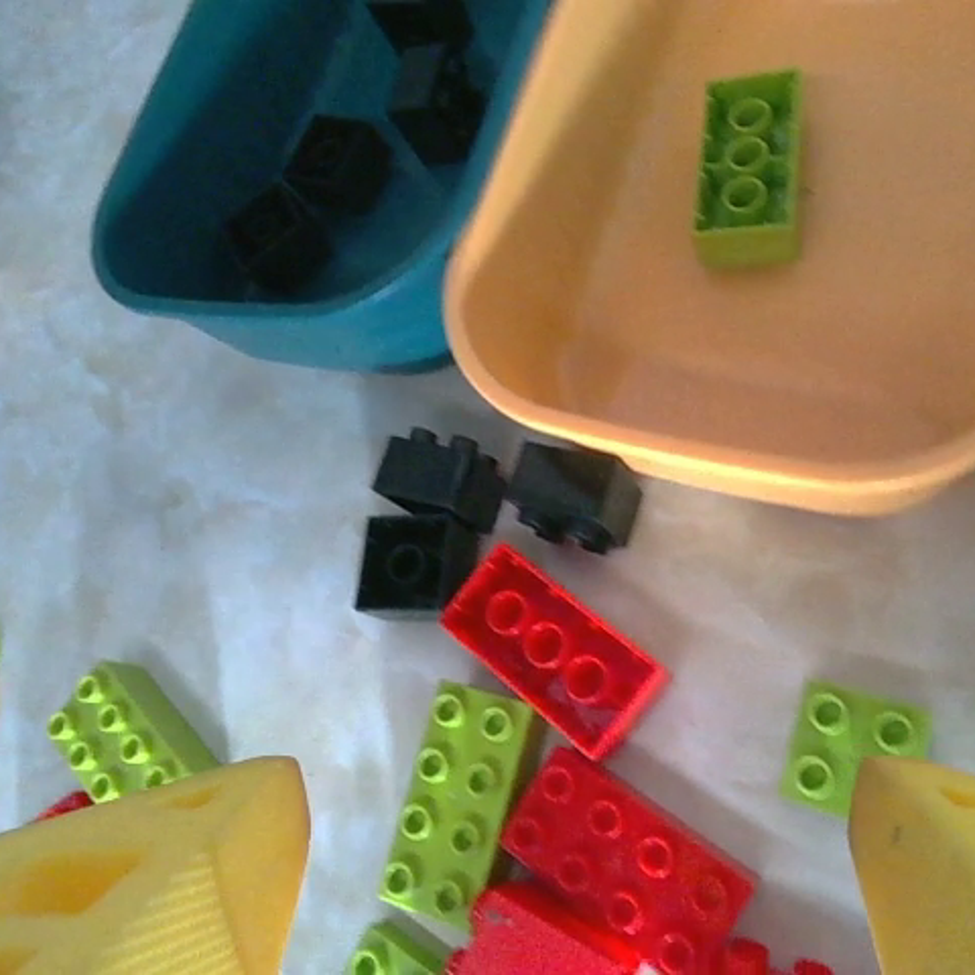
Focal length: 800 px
From the camera's view, does putting your hand on the left side of the red lego at pixel <626, 864> and pushing move the red lego at pixel <626, 864> toward the green brick at pixel <848, 726>?
=> yes
Someone behind the camera has a finger on the lime brick at pixel <478, 756>. Should I tell them to slide it right or left to reach the red lego at pixel <626, 864>?
=> right
To centre the green brick at pixel <848, 726> in a zoomed-in view, which direction should the image itself be dragged, left or right?
=> left
Between saying the orange-yellow tub at pixel <839, 380> is on the photo's right and saying it is on the photo's left, which is accurate, the first or the second?
=> the first
